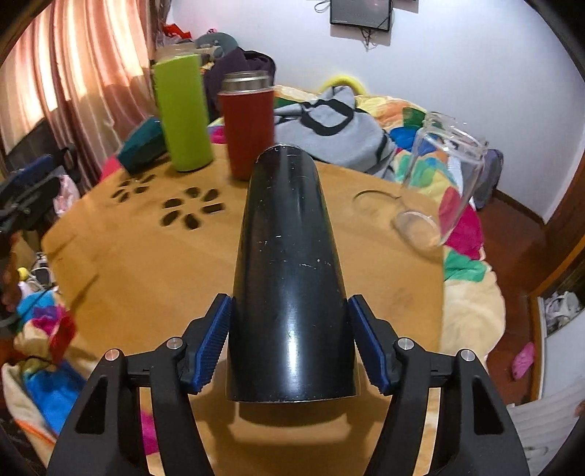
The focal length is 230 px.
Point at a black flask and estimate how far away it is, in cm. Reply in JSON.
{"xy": [293, 279], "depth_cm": 10.2}
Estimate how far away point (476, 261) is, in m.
0.308
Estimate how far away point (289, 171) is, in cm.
15.8
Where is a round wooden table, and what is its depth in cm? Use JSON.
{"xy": [139, 264], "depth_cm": 17.6}
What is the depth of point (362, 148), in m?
0.409
